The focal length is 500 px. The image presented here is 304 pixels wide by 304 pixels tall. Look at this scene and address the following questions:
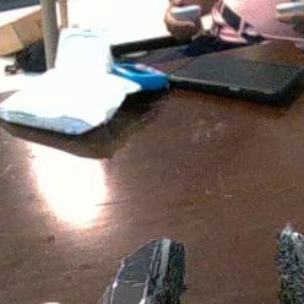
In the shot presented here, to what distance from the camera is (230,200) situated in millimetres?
421

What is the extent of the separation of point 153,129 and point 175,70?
0.398ft

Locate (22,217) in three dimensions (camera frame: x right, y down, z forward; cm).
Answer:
(-11.6, 5.9, 45.0)

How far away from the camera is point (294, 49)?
646mm

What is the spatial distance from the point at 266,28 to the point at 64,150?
59.4 centimetres

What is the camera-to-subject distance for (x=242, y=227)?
39.0cm

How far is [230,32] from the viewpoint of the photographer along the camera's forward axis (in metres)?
1.033

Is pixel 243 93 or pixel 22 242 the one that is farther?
pixel 243 93

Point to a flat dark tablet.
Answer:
(238, 78)

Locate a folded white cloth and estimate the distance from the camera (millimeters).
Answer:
[70, 96], 572 millimeters

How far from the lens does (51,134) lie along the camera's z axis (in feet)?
1.871

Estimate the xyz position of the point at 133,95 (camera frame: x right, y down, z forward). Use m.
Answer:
(-0.023, -0.069, 0.620)

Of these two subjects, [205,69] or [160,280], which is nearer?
[160,280]

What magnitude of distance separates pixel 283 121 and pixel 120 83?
0.620 feet

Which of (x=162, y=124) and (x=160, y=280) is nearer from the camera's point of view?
(x=160, y=280)

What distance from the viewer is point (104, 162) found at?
1.658 ft

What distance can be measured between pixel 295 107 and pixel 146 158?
0.170m

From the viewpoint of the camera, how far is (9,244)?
42.1 centimetres

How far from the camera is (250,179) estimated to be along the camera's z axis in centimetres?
44.1
